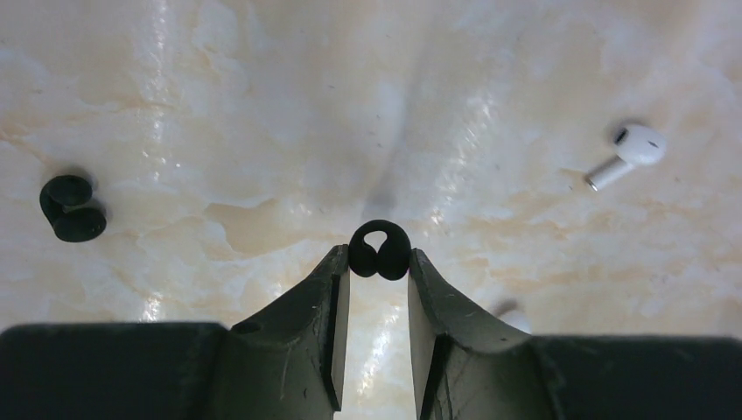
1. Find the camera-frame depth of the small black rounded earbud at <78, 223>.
Looks like 14.8 centimetres.
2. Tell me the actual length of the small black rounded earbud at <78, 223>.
2.6 centimetres.
